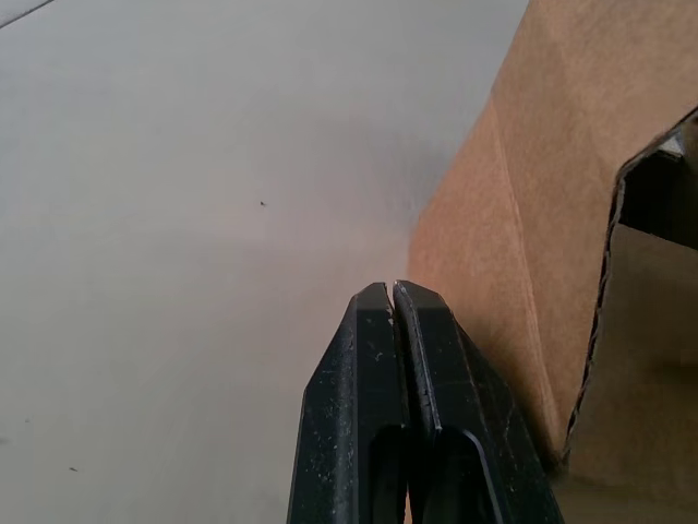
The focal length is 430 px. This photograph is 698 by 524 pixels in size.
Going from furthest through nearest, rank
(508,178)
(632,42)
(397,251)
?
(397,251) > (508,178) > (632,42)

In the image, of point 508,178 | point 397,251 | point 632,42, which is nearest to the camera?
point 632,42

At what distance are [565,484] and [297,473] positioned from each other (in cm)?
4.1

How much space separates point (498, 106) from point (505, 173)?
1.9 centimetres

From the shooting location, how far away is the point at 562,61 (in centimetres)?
7.3

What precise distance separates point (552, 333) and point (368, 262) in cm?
7.7

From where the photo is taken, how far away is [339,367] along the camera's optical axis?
0.218 feet

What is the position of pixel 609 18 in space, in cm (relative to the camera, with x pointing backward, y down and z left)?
(-6.3, -3.6, -3.9)

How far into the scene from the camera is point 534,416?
67 mm

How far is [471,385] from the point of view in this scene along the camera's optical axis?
62mm

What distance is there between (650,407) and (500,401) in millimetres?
32

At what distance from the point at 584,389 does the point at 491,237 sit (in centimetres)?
3.6

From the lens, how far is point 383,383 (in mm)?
62

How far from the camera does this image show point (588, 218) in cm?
6.0

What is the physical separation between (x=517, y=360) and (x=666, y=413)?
29 mm

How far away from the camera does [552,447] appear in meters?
0.065

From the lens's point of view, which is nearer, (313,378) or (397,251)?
(313,378)

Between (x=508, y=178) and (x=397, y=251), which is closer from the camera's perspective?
(x=508, y=178)

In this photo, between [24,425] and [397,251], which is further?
[397,251]

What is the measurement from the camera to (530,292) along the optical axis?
72 millimetres

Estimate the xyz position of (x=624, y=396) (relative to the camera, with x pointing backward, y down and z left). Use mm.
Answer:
(-72, 23, -47)

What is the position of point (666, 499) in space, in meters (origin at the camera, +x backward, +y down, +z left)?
(-0.071, 0.040, -0.052)

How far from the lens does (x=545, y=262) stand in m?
0.069
